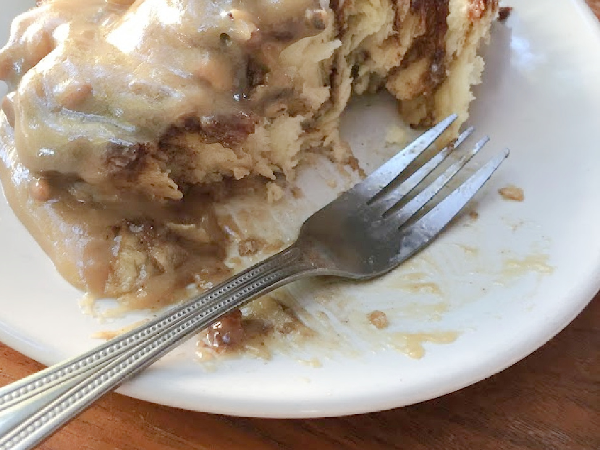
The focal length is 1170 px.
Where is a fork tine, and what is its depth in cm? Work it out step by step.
Location: (400, 162)
Endpoints: (358, 194), (456, 115)
Apparent size = √((456 - 358)² + (194 - 115)²) = 126 px
Actual size ≈ 3.5 cm
Depth = focal length · actual size / apparent size = 1170 · 3.5 / 126 = 32.5 cm
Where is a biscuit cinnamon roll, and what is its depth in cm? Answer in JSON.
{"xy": [227, 73], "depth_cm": 30.0}
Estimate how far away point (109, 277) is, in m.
0.295
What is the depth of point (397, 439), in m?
0.279
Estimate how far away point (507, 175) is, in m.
0.327
